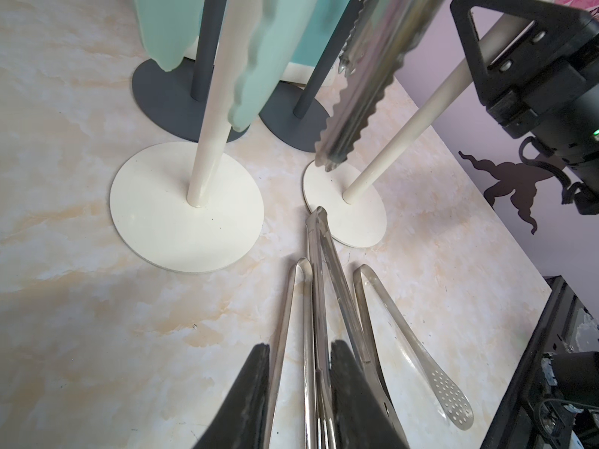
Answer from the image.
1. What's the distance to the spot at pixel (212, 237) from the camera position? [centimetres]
23.6cm.
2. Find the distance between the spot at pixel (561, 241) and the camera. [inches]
23.0in.
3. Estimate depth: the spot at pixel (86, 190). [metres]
0.206m.
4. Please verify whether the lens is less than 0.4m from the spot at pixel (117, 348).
Yes.
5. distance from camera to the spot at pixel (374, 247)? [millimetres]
342mm.
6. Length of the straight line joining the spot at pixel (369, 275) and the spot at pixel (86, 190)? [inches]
11.5in.
